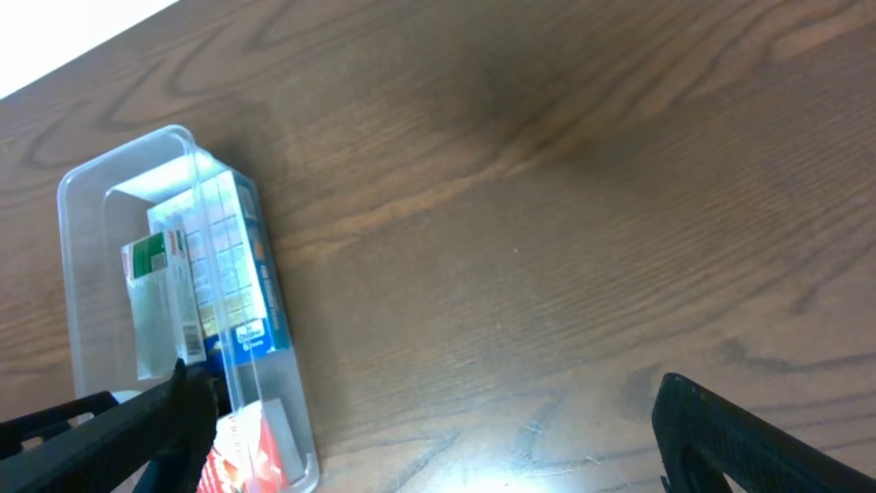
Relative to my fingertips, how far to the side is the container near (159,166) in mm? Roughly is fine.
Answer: 241 mm to the left
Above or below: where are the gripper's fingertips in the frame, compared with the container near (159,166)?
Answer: below
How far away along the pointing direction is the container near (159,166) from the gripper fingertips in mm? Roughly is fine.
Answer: 303 mm
